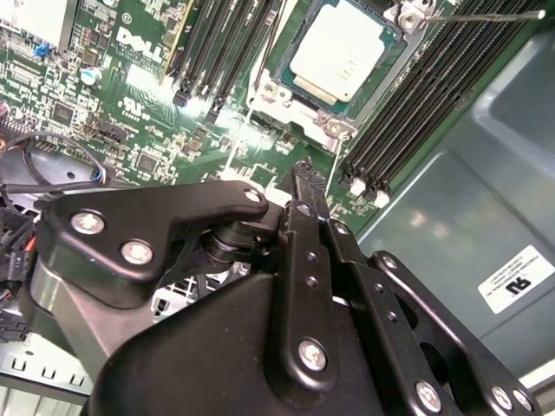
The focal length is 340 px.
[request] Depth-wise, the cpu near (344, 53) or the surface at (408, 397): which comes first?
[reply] The surface at (408, 397) is closer.
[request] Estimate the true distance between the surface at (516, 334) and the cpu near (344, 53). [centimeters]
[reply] Somewhere around 15.8 cm.
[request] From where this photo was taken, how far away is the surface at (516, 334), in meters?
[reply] That's 0.135 m.
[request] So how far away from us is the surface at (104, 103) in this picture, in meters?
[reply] Estimated at 0.212 m.
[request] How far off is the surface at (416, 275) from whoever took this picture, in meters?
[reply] Roughly 0.199 m from the viewpoint.
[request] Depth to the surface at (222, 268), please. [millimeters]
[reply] It's roughly 110 mm from the lens.
